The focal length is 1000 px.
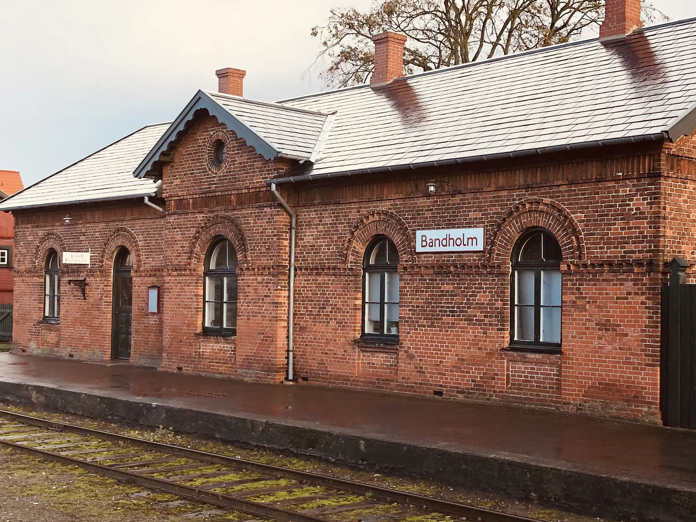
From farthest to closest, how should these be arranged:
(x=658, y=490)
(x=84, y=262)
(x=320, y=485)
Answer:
1. (x=84, y=262)
2. (x=320, y=485)
3. (x=658, y=490)

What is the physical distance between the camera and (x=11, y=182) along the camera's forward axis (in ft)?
186

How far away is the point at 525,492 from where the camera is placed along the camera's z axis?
9487 mm

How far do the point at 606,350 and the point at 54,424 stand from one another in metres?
7.72

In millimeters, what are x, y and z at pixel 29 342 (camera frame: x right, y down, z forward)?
(-7913, 2027, 25154)

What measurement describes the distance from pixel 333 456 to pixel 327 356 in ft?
18.4

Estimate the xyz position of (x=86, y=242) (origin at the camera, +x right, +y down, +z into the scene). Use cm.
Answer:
(-606, -42, 2341)

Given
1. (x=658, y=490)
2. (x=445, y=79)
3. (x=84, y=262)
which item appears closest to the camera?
(x=658, y=490)

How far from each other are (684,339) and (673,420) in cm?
102

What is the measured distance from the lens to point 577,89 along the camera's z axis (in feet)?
49.3

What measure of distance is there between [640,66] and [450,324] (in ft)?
15.7

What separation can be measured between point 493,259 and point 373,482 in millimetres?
4965

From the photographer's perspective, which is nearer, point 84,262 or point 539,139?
point 539,139

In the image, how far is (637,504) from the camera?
8589mm

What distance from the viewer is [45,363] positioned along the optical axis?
21.9 m

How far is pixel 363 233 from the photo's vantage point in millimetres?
16379

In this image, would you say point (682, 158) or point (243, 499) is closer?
point (243, 499)

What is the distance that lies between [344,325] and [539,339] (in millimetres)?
3873

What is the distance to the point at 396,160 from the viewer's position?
15.7 m

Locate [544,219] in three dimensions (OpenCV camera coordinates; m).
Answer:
(2.71, -0.57, 13.63)

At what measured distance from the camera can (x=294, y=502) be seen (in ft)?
31.0

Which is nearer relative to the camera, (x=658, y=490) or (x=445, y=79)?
(x=658, y=490)

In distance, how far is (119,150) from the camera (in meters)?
26.4
